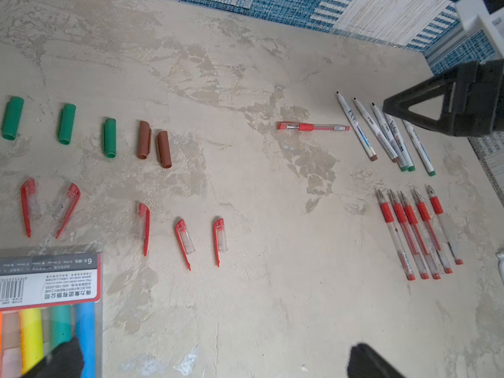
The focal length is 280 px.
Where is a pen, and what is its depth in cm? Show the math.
Location: (348, 111)
Edge pixels: (336, 92), (375, 160)
Size in pixels = sqrt((375 - 336)^2 + (160 - 92)^2) = 78 px
Real size: about 13.3 cm
Distance from the camera = focal length * real size / size in pixels = 280 * 13.3 / 78 = 47.7 cm
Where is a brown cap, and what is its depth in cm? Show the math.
Location: (145, 133)
Edge pixels: (143, 159), (145, 121)
Size in pixels = sqrt((145 - 143)^2 + (159 - 121)^2) = 38 px
Real size: about 4.5 cm
Distance from the camera = focal length * real size / size in pixels = 280 * 4.5 / 38 = 33.2 cm
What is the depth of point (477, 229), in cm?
52.6
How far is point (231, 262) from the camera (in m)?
0.32
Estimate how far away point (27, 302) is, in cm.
21.9
